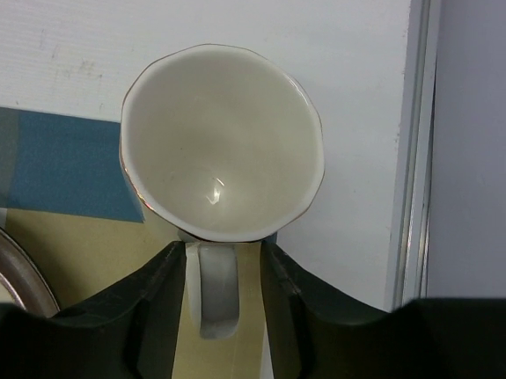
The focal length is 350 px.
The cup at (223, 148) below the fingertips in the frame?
no
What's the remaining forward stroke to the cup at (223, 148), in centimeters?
4.7
